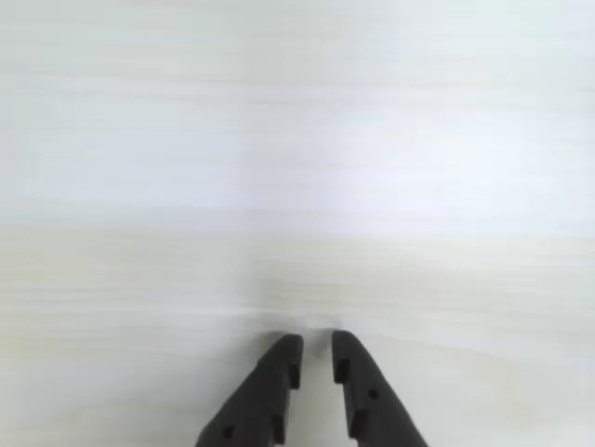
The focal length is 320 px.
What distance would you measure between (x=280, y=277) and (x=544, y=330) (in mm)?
97

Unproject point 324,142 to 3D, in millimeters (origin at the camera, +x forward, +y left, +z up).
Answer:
(116, -19, 37)

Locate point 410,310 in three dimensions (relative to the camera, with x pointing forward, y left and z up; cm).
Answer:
(11.7, -5.0, -2.4)

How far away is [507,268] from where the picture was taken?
116 millimetres

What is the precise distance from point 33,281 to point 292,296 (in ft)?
0.313

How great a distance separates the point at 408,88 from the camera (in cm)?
11.5

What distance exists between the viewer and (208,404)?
0.119 m

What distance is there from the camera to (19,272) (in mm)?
119

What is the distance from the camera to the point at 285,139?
11.6 centimetres

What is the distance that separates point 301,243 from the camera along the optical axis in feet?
0.385

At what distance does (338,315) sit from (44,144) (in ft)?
0.406

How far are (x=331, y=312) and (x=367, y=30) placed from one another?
102 mm

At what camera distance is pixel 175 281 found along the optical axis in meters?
0.118

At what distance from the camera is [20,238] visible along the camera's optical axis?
0.119 m

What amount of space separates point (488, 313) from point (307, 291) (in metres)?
0.065

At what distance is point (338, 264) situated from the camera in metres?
0.117

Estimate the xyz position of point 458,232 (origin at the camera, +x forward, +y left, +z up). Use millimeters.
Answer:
(116, -67, 4)
